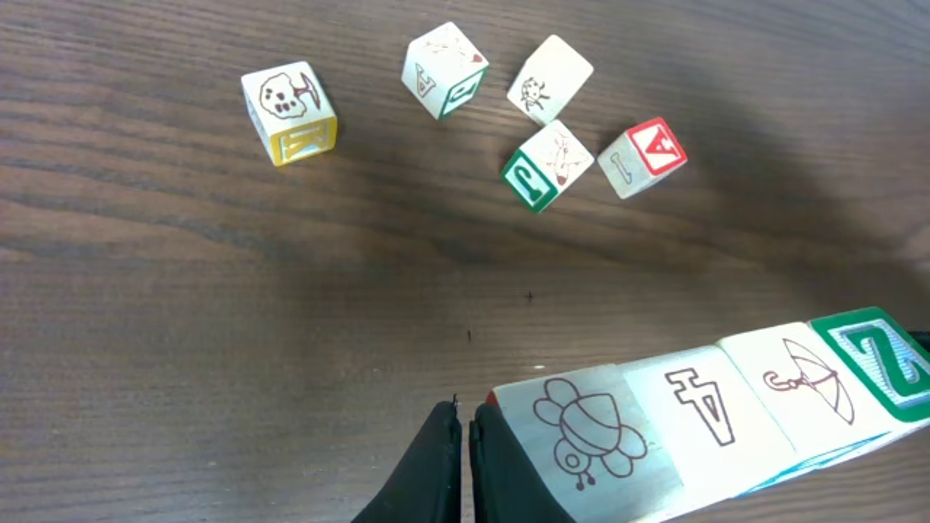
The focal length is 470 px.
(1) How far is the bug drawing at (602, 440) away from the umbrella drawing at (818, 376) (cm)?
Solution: 6.2cm.
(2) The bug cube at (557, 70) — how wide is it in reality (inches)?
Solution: 1.6in.
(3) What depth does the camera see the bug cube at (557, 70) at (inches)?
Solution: 9.8in.
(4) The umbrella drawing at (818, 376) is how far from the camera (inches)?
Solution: 4.4in.
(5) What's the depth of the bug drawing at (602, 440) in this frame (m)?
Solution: 0.092m.
